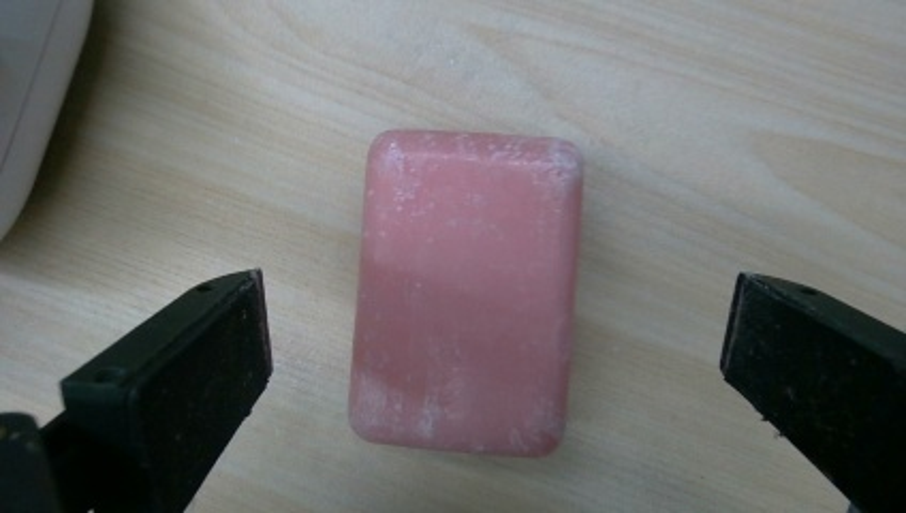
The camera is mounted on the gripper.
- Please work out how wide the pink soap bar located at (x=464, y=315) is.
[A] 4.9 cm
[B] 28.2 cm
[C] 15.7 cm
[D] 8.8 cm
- A
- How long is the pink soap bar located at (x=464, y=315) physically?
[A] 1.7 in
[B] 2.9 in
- B
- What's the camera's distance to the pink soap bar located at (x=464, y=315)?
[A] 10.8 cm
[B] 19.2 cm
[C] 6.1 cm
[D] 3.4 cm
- A
